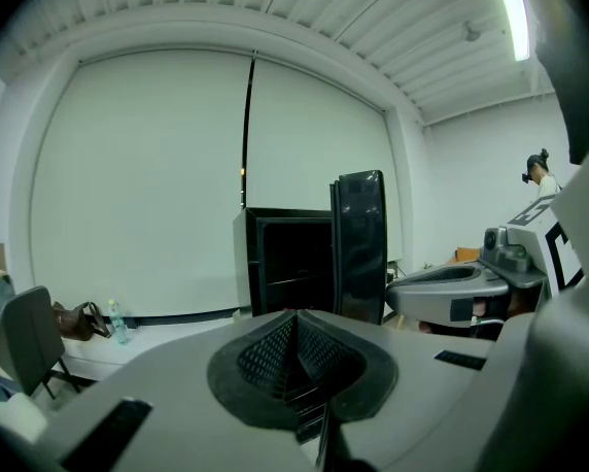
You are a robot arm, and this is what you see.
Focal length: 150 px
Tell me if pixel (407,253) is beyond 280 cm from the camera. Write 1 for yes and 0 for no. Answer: 0
